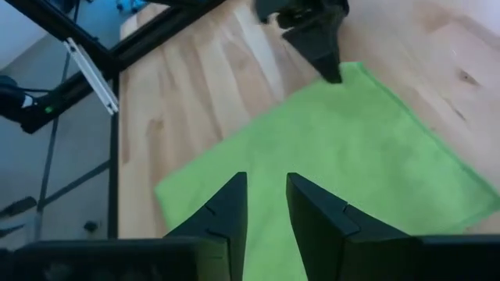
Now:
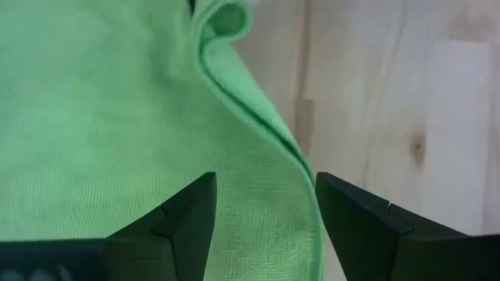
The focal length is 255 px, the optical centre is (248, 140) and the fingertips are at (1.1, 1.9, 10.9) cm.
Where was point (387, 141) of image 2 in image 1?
[444, 80]
